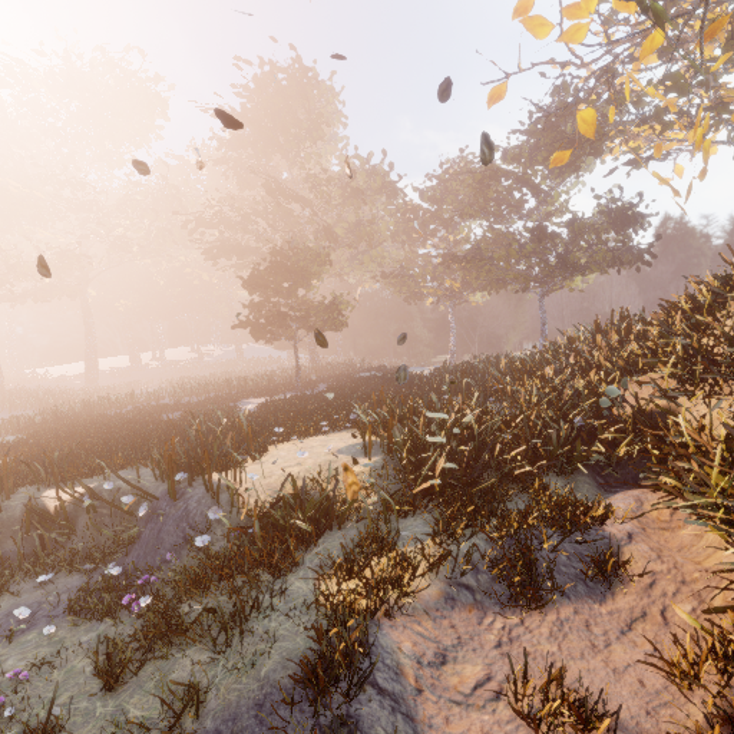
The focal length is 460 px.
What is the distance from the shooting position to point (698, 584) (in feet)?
18.4

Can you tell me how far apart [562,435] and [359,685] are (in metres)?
7.16

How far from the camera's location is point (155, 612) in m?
6.53

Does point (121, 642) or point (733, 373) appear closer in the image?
point (121, 642)

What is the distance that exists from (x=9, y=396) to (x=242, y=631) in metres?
44.6

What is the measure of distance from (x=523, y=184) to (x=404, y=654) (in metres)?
34.9

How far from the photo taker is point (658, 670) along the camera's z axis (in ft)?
15.5

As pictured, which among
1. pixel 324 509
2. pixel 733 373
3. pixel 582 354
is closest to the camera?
pixel 324 509

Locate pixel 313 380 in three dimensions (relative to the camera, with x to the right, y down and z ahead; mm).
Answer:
(-3671, 1026, 32622)

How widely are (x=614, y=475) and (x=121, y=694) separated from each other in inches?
380

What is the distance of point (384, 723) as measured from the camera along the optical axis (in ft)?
13.6

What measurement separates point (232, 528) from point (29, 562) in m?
4.94

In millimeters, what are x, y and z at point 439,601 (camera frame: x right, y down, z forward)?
(1017, 3247, 6190)

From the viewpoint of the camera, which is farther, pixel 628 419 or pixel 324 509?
pixel 628 419

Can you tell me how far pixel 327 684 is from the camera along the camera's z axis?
13.9 feet

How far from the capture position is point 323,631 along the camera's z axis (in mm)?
5051

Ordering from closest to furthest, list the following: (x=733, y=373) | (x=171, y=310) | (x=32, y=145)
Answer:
(x=733, y=373)
(x=32, y=145)
(x=171, y=310)

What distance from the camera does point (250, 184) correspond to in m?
44.5

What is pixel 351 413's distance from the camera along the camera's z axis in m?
15.0

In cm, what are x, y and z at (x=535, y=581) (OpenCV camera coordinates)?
(231, 292, 602)

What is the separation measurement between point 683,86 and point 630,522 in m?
23.6

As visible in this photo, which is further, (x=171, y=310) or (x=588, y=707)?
(x=171, y=310)

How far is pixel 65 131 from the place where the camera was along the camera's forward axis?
150 ft
